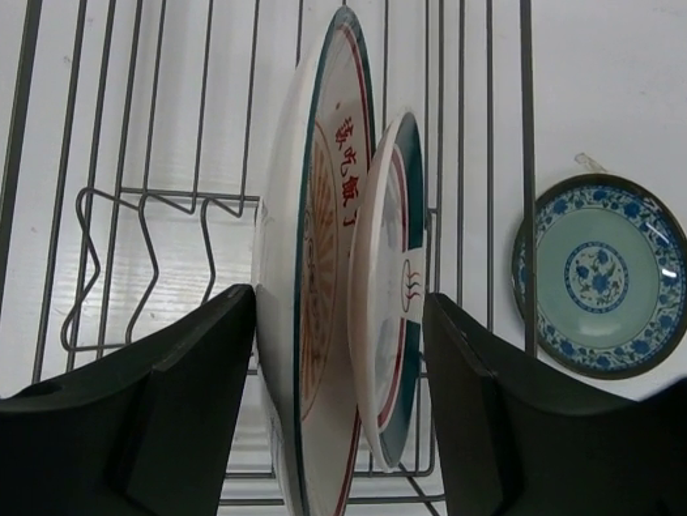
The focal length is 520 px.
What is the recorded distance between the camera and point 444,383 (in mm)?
110

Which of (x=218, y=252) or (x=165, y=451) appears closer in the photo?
(x=165, y=451)

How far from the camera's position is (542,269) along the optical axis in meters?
0.373

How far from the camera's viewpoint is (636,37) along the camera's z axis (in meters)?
0.413

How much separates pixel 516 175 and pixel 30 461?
1.237 ft

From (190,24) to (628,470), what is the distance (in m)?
0.387

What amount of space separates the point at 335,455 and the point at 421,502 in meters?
0.202

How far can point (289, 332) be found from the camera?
0.420 feet

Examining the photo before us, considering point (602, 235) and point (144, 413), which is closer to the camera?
point (144, 413)

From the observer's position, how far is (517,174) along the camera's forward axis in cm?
38.4

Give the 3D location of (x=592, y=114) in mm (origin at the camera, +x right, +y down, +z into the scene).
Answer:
(199, -115, 399)

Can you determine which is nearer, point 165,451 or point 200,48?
point 165,451

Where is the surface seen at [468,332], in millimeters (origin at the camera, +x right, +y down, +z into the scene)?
(26, 15, 107)

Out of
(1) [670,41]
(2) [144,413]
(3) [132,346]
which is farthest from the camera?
(1) [670,41]

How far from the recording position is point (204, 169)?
34.9cm

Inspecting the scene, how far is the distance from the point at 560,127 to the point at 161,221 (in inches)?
12.04

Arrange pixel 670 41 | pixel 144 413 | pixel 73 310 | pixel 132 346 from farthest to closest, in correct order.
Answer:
pixel 670 41 > pixel 73 310 > pixel 132 346 > pixel 144 413

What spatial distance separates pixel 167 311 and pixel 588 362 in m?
0.294

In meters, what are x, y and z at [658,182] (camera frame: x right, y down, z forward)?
(0.253, -0.061, 0.401)

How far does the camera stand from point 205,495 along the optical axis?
0.110 meters

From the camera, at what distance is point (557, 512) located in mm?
57

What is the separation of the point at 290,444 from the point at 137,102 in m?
0.292

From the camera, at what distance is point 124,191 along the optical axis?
1.107ft
